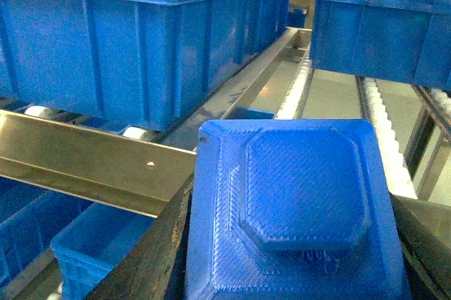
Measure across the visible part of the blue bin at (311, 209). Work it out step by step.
Real size: about 4.2 cm
Endpoints: (192, 209), (391, 209)
Size in pixels = 391 - 192 = 199 px
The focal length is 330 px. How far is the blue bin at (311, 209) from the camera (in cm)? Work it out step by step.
Depth = focal length * real size / size in pixels = 330 * 4.2 / 199 = 7.0 cm
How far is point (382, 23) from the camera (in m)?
0.700
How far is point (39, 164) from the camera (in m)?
0.398
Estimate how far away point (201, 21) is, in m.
0.448
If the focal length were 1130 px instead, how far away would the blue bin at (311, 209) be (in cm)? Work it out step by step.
Depth = focal length * real size / size in pixels = 1130 * 4.2 / 199 = 23.8 cm
